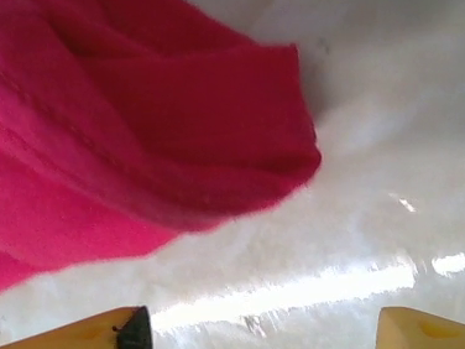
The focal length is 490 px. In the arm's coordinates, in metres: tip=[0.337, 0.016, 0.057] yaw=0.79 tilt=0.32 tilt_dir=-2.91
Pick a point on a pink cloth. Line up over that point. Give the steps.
Pink cloth: at (63, 116)
Where the gripper would land: (308, 226)
Offset right in the picture: about -0.038 m
Offset up in the picture: about 0.041 m
Picture right, in the arm's axes = (cos(yaw), sin(yaw)) = (cos(0.79), sin(0.79)) = (0.704, 0.710)
Picture up, in the arm's axes = (-sin(yaw), cos(yaw)) = (-0.710, 0.704)
Move = offset right * picture right + offset up * picture up = -0.038 * (0.704, 0.710) + 0.041 * (-0.710, 0.704) = (-0.056, 0.002) m
New position = tip + move = (0.337, 0.016) + (-0.056, 0.002) = (0.281, 0.018) m
Distance to move = sqrt((-0.056)^2 + 0.002^2) = 0.056 m
Lined up already (within 0.02 m)? 0.056 >= 0.02, so no
